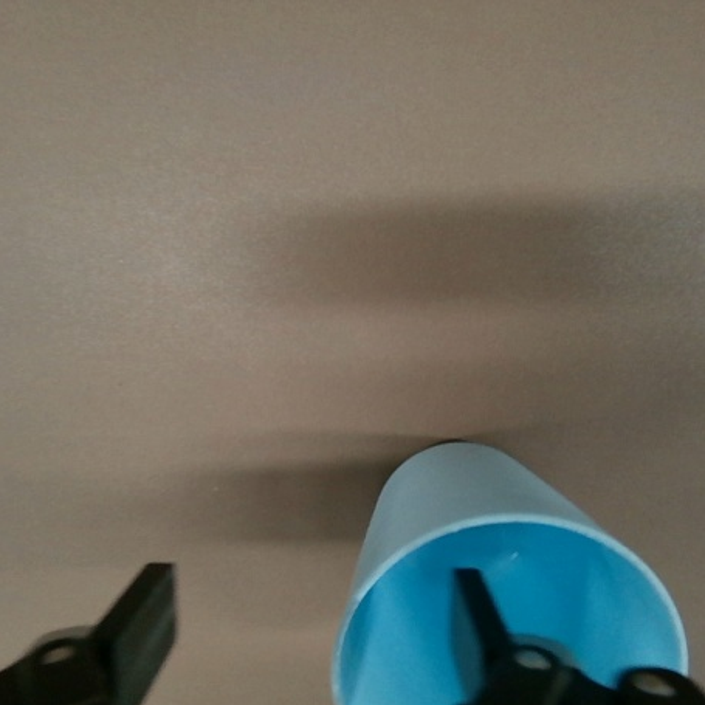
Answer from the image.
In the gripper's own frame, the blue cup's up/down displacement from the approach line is 3.7 cm up.
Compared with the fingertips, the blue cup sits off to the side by 3.5 cm right.
